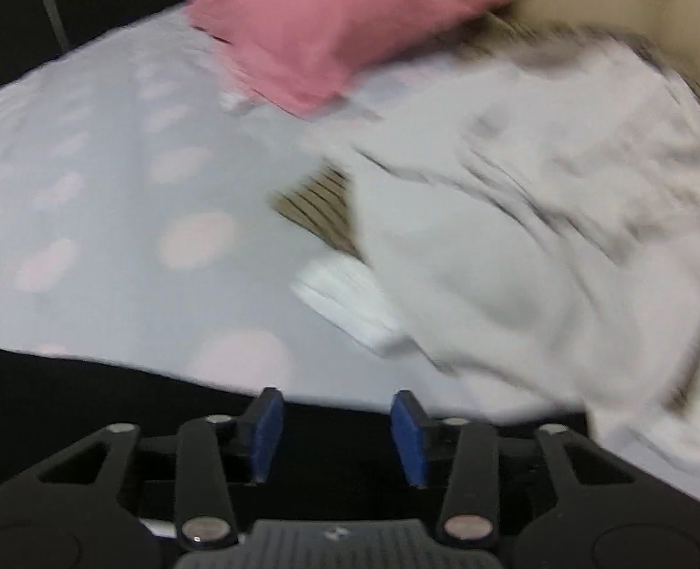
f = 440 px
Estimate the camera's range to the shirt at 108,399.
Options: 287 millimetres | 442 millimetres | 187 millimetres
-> 287 millimetres
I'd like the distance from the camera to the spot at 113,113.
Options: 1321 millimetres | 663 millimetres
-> 663 millimetres
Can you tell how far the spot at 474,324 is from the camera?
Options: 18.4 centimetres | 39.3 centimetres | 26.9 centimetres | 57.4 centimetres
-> 26.9 centimetres
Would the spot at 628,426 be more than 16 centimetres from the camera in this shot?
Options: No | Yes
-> Yes
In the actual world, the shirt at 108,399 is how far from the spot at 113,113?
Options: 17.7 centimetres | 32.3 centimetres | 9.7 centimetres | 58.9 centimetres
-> 58.9 centimetres
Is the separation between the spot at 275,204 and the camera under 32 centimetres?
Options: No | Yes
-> No
